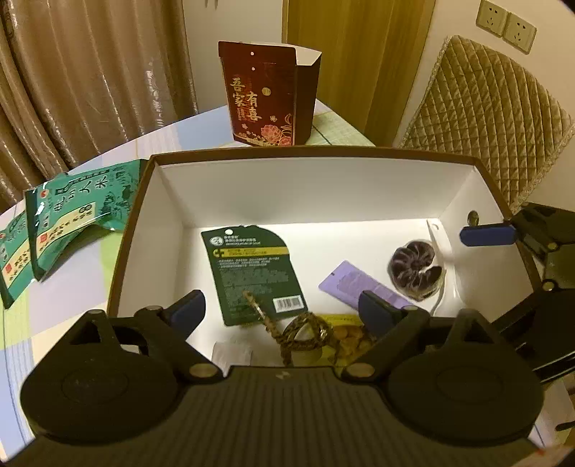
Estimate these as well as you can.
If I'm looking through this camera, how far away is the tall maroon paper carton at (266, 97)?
Approximately 30.6 cm.
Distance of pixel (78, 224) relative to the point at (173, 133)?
About 23.4 cm.
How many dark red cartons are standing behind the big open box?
Just one.
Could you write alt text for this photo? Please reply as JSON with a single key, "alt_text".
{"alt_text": "A black gripper over an open white box with brown edges that holds a few small items, with a dark red carton standing behind it."}
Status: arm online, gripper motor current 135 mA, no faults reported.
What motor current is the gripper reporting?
135 mA
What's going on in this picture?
A black gripper reaches over an open, white-lined box containing a green packet, a purple item and other small things, on a surface with a patterned cloth around it.
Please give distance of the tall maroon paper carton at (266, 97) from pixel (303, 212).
About 15.2 cm.
